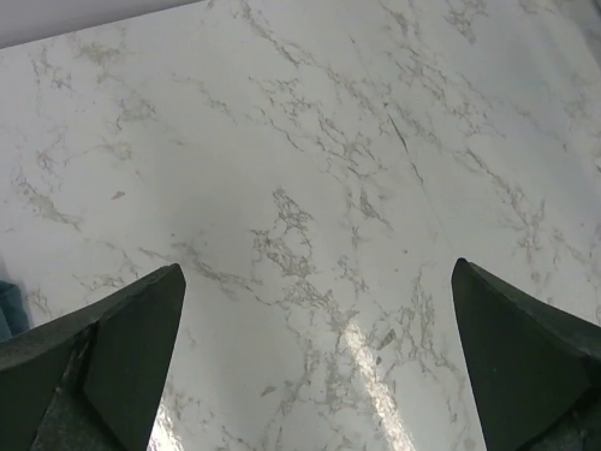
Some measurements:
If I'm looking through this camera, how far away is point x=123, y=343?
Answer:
10.6 cm
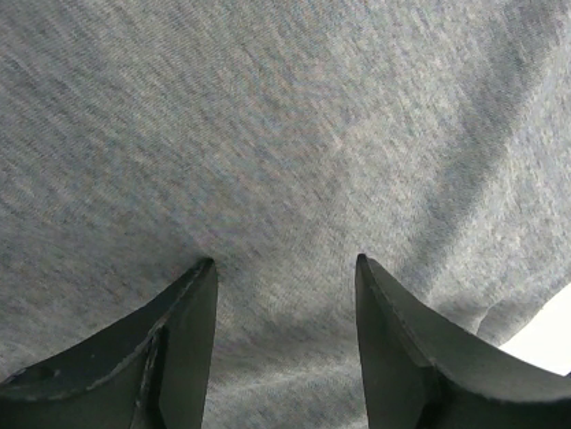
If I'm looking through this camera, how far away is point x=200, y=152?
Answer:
13.2 cm
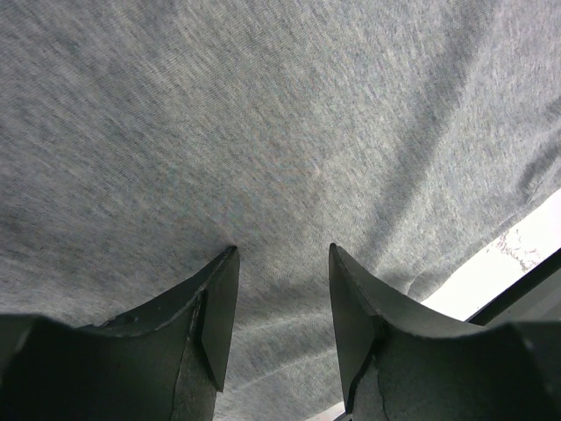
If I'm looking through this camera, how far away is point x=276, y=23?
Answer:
11.1 cm
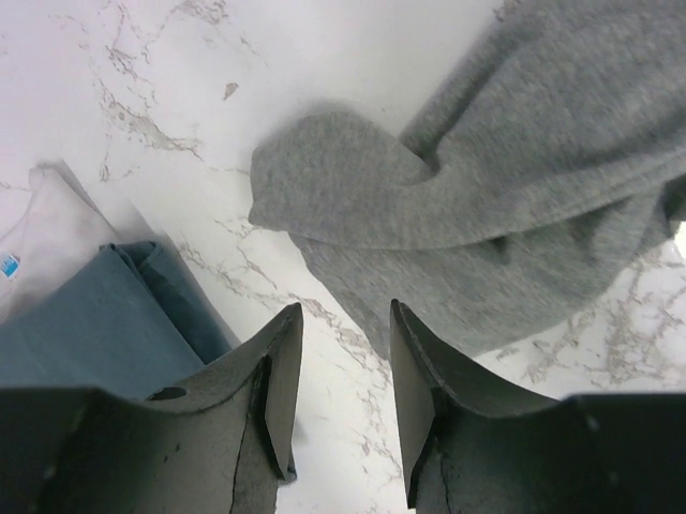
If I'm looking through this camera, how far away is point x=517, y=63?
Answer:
18.4 cm
